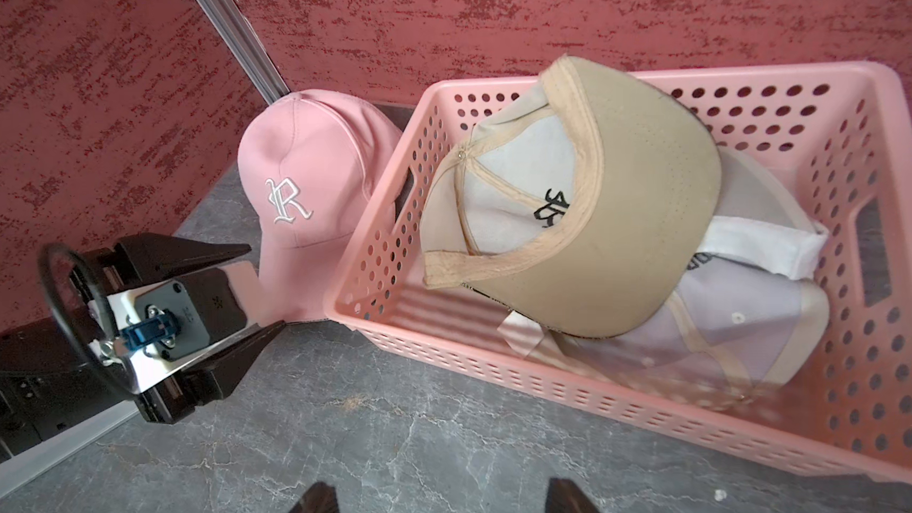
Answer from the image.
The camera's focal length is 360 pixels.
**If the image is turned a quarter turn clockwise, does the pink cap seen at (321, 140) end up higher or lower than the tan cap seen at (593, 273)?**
higher

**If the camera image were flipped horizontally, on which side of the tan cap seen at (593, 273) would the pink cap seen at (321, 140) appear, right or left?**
right

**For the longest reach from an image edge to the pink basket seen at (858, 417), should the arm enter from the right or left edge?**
left

